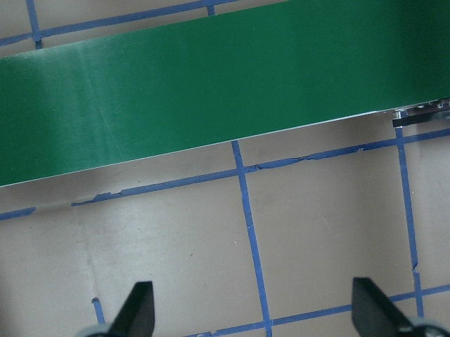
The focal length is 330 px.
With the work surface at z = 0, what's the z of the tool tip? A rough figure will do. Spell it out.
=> thirty-two centimetres
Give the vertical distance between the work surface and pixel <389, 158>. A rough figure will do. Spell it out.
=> zero centimetres
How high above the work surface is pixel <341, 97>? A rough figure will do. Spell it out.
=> seven centimetres
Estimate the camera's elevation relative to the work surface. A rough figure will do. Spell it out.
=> forty-seven centimetres
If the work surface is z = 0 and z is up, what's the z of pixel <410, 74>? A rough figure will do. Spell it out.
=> seven centimetres
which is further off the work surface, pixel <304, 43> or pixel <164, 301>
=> pixel <304, 43>
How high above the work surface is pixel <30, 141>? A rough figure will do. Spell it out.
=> seven centimetres
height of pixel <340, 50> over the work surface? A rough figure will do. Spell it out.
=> seven centimetres
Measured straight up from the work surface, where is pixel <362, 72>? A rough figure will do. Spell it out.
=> seven centimetres
